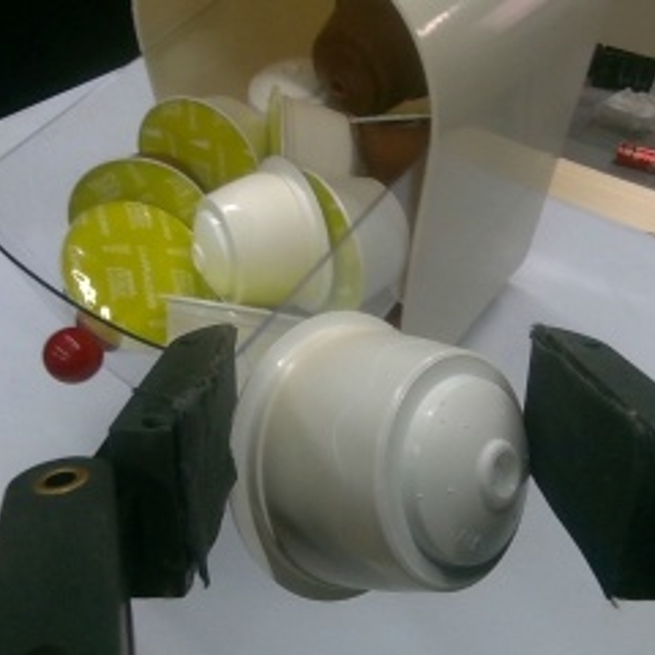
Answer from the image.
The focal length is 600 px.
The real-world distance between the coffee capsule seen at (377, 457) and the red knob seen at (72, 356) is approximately 12.8 centimetres.
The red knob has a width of 1.6 centimetres.
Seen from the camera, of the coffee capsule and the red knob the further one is the red knob.
